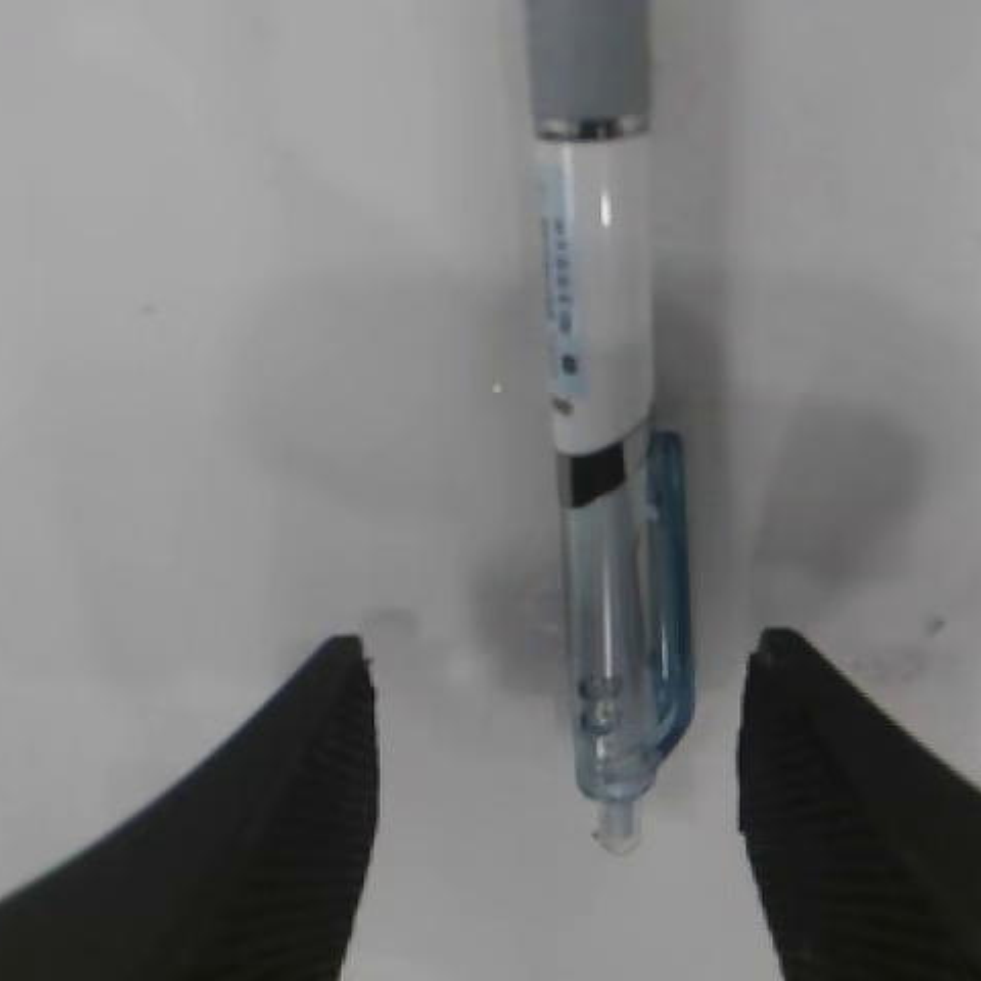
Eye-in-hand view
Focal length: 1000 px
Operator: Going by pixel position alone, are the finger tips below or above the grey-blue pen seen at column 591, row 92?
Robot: below
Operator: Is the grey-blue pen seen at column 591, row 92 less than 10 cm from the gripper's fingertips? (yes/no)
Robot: yes
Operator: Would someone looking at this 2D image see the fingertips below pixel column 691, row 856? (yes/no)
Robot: no
